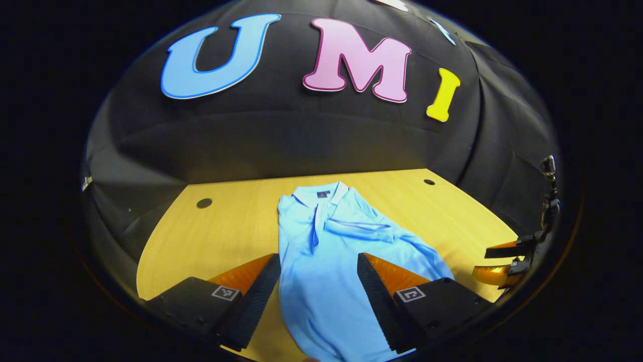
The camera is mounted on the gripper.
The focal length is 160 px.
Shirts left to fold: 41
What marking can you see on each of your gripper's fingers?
Each finger has a small black-and-white square marker on it.
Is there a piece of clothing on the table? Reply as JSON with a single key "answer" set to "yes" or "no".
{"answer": "yes"}
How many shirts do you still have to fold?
41 shirts
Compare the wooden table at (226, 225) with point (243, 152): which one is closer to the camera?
wooden table at (226, 225)
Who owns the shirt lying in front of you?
I can't tell from the photo who owns the shirt.
